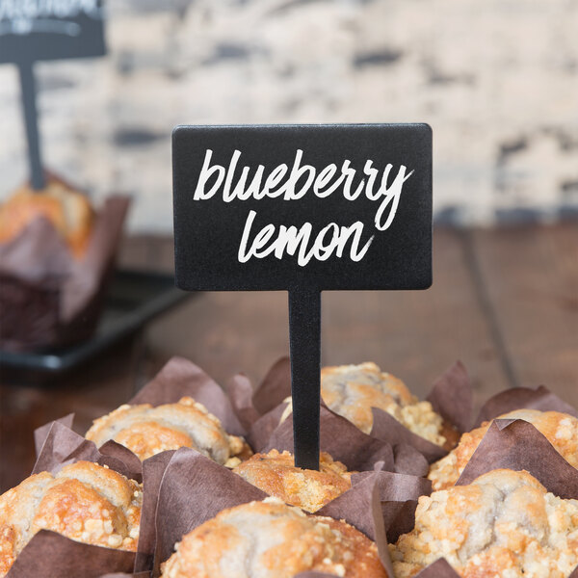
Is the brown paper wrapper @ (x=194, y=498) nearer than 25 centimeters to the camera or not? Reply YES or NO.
NO
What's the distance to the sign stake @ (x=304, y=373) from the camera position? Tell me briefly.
The range from the camera to the sign stake @ (x=304, y=373) is 58.4 centimeters.
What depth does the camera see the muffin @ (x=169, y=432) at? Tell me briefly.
The muffin @ (x=169, y=432) appears at a camera distance of 61.7 centimeters.
